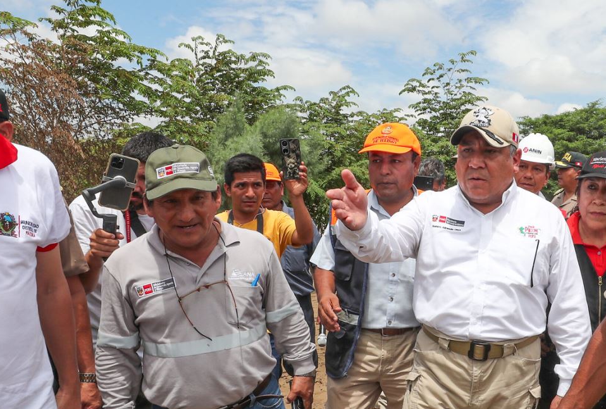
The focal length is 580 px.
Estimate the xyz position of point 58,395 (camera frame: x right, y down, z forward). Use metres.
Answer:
(-0.99, 0.79, 2.49)

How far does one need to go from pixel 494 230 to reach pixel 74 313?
2.08m

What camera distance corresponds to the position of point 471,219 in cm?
272

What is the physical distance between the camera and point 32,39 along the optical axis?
41.5ft

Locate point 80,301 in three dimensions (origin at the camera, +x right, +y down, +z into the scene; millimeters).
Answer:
(-1071, 486, 3002)

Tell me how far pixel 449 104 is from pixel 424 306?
15.3m

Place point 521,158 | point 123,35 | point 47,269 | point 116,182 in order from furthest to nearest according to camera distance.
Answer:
point 123,35, point 521,158, point 116,182, point 47,269

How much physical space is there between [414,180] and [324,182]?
40.3ft

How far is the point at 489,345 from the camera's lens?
251 centimetres

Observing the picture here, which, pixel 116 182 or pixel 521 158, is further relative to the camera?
pixel 521 158

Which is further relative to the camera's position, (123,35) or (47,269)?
(123,35)

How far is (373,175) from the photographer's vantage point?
3.77m

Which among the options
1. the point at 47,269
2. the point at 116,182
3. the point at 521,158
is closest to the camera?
the point at 47,269

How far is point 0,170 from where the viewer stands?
223cm

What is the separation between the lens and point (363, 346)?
3399mm

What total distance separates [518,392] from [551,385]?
0.72m

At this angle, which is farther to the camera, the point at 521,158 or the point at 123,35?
the point at 123,35

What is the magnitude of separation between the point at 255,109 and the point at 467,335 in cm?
1679

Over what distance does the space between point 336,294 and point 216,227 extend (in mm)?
1066

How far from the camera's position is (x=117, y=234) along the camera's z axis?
3.16 metres

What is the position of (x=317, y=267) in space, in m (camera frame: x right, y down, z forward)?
(0.10, 0.40, 3.62)

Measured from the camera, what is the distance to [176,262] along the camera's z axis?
105 inches

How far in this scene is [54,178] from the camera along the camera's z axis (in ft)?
8.07
